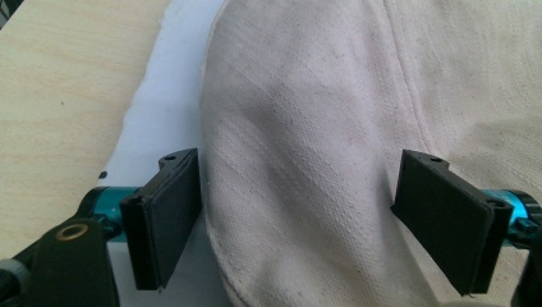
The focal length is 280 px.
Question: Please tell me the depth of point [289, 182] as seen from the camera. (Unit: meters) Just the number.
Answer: 0.079

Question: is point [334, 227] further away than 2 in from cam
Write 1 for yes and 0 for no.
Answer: 1

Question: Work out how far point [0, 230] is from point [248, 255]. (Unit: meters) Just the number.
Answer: 0.106

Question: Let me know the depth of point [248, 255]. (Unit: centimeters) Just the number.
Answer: 7.6

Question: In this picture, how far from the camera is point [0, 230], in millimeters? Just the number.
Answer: 109

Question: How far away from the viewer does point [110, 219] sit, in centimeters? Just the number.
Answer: 7.0

